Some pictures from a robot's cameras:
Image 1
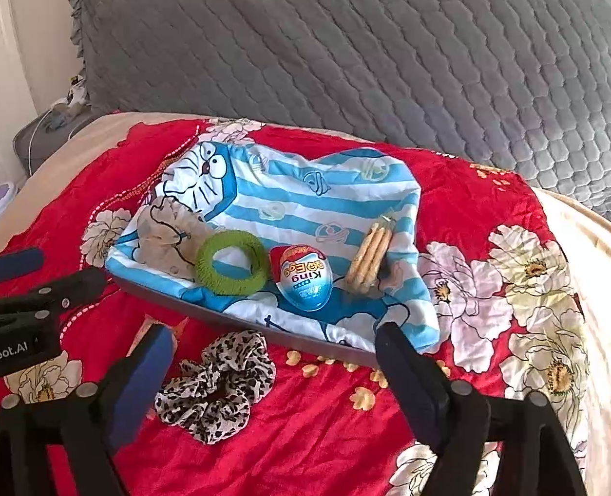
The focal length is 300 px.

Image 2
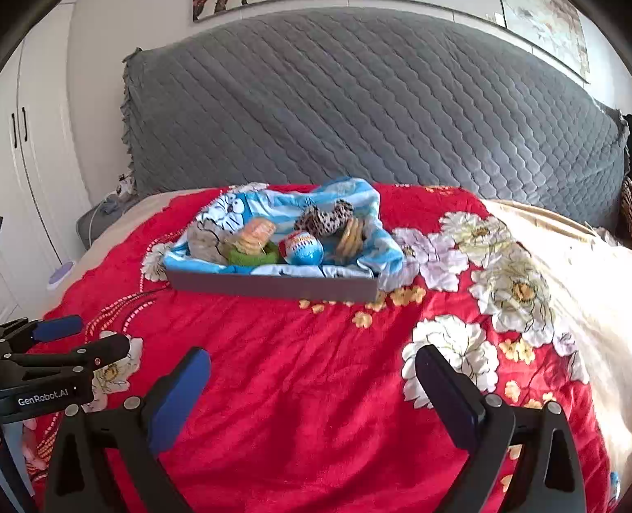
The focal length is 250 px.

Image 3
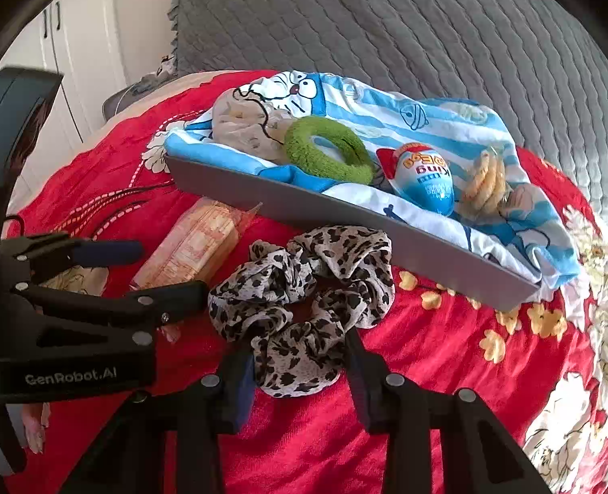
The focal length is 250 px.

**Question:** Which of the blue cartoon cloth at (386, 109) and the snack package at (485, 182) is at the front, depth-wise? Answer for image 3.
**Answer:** snack package

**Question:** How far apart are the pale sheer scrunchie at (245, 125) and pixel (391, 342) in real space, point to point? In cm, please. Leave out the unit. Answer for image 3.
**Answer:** 18

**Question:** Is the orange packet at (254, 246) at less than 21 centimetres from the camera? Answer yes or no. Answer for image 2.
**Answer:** no

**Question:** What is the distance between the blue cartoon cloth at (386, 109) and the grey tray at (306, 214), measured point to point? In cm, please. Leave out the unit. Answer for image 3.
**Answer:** 21

